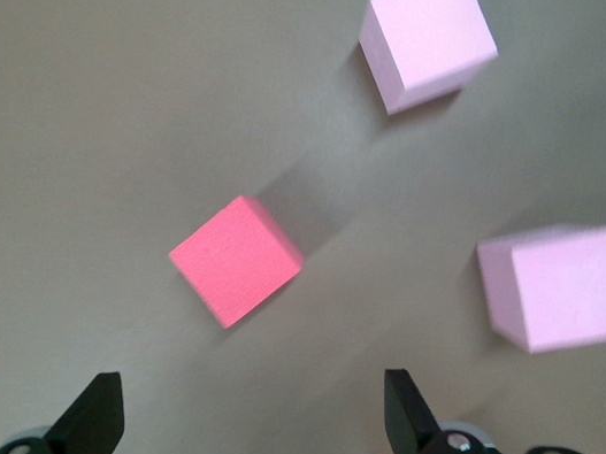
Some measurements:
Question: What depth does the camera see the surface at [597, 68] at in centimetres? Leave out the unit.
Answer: 32.5

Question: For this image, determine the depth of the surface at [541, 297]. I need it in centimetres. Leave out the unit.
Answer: 27.4

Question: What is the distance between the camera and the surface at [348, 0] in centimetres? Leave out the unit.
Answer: 33.0

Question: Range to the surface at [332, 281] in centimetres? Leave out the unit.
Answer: 33.4

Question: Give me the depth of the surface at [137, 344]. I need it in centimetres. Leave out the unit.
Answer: 34.0

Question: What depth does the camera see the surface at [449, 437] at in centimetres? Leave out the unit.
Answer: 10.9

